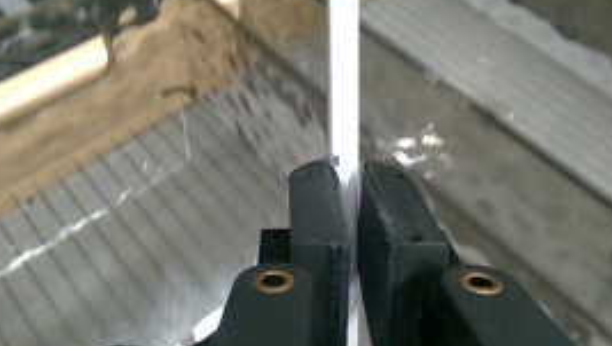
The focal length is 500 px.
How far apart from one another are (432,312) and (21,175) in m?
0.212

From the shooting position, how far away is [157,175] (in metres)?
0.238

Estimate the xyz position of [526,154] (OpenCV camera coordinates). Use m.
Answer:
(0.077, -0.006, 0.174)

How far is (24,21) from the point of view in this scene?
0.598 ft

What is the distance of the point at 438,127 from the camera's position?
0.199 meters

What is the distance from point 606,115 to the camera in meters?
0.286

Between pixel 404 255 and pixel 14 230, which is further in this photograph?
pixel 14 230

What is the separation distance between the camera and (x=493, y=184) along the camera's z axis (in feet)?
0.637

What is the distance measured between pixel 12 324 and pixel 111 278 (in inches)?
1.57

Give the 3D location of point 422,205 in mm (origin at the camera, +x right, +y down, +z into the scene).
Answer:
(21, 6, 90)

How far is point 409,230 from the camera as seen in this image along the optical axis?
0.267ft

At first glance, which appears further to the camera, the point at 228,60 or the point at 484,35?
the point at 484,35

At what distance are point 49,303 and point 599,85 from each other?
1.033 ft

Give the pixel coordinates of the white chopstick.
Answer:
[342,35]

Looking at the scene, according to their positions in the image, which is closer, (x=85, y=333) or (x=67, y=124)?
(x=85, y=333)

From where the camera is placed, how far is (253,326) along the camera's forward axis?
0.205ft

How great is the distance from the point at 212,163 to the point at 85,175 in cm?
5.9

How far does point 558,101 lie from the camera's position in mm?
289
